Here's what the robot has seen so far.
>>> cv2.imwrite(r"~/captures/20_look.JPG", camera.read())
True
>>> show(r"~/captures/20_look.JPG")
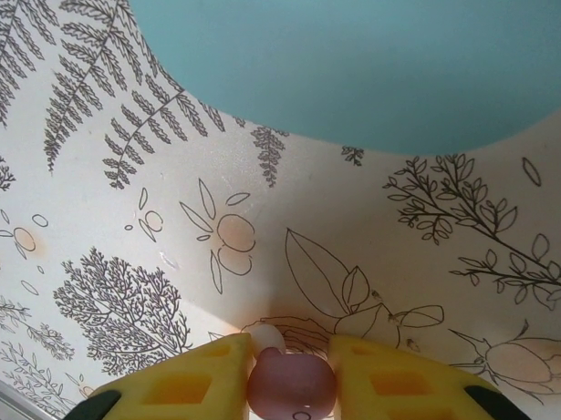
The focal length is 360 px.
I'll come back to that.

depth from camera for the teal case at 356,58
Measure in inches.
2.1
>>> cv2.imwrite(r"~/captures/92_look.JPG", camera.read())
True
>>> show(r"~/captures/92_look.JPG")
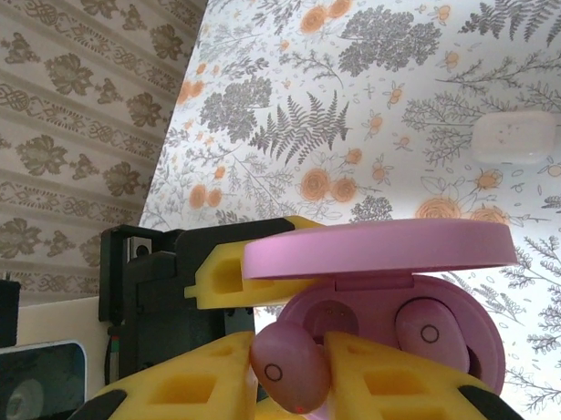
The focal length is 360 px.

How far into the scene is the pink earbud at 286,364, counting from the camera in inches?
3.0
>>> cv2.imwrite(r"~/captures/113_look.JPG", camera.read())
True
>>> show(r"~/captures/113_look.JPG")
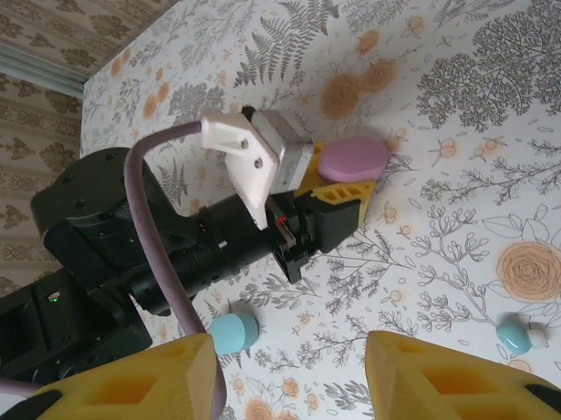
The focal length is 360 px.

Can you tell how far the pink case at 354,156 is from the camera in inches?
11.6
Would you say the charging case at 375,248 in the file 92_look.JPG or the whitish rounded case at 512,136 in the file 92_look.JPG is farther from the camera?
whitish rounded case
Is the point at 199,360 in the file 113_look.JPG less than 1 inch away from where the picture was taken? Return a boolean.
False
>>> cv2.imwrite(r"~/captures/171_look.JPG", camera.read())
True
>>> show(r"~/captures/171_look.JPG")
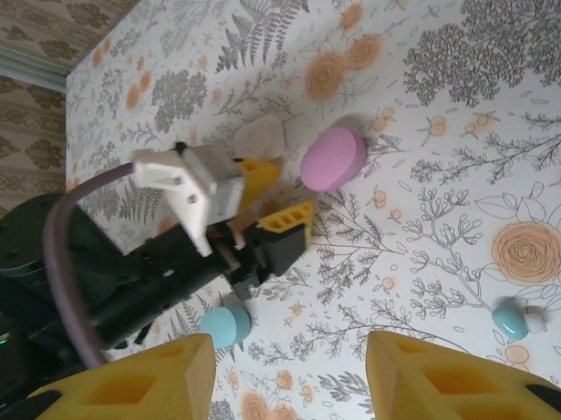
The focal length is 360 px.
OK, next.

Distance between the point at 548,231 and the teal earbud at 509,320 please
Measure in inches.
2.4
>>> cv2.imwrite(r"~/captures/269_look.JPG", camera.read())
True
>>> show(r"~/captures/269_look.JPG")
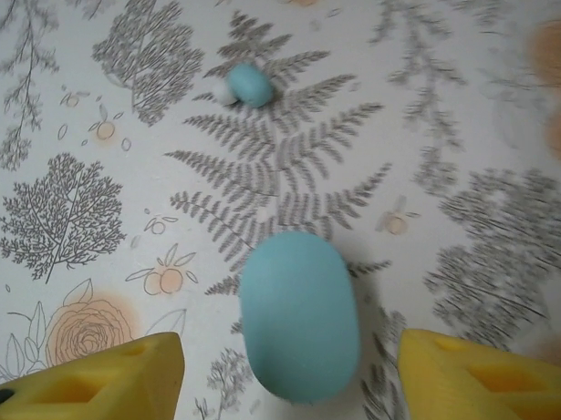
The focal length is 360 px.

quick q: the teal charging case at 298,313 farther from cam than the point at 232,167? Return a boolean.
False
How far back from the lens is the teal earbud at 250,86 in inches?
6.3
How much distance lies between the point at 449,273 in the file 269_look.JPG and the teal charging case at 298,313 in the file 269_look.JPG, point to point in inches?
2.7
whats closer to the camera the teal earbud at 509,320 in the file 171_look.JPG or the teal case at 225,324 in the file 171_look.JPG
teal earbud
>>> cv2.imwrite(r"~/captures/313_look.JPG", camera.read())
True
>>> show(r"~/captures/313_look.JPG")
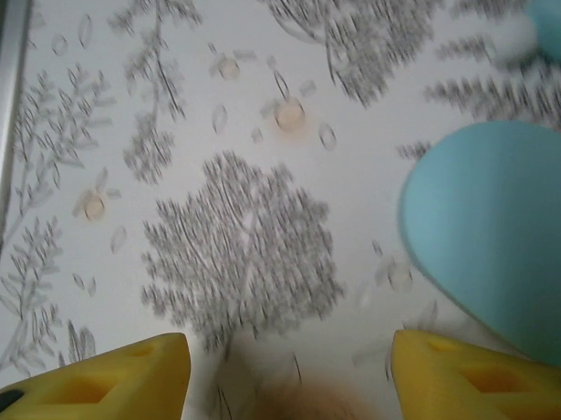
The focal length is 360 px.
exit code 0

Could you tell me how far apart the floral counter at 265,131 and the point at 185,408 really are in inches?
3.4
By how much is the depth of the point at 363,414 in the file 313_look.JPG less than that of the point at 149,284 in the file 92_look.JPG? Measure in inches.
0.8
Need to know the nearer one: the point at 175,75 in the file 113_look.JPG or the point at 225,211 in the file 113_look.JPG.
point at 225,211 in the file 113_look.JPG
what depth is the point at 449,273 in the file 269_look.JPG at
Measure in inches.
5.7
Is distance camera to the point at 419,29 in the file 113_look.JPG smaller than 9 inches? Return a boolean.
False
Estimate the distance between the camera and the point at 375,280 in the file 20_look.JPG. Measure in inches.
3.1
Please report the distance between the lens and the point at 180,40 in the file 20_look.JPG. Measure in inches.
2.3
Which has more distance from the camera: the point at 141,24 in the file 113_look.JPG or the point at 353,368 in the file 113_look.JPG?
point at 141,24 in the file 113_look.JPG
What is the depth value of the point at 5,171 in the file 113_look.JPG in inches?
28.3
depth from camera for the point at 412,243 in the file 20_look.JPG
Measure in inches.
2.9
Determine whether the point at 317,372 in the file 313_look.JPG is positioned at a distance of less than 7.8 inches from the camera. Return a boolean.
True
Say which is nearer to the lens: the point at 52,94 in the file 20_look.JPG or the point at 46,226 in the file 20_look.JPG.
point at 52,94 in the file 20_look.JPG
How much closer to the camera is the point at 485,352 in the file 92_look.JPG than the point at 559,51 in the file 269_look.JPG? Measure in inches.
3.0
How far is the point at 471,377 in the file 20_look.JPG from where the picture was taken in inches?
2.6
